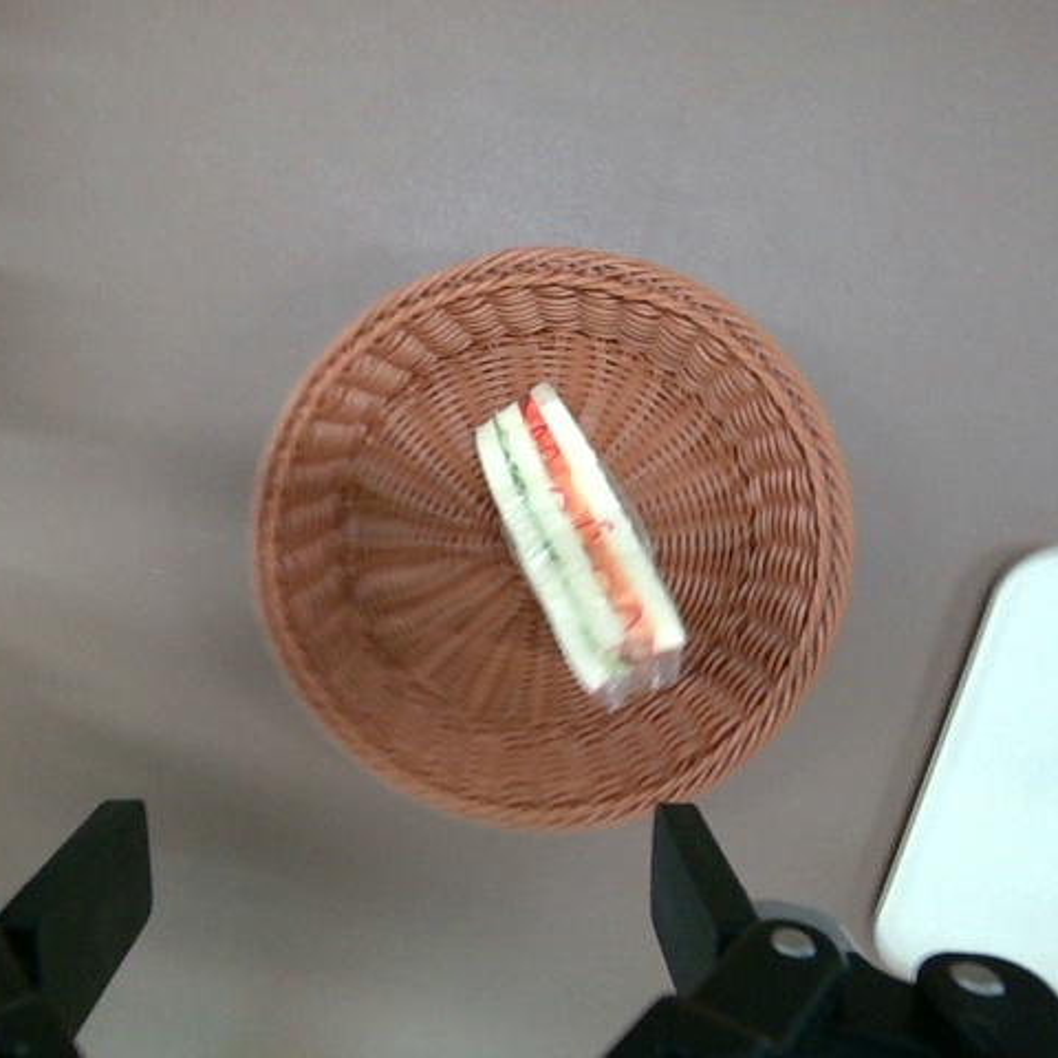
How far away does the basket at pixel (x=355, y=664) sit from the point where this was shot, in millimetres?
470 millimetres

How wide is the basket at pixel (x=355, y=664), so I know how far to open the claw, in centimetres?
29.0 centimetres

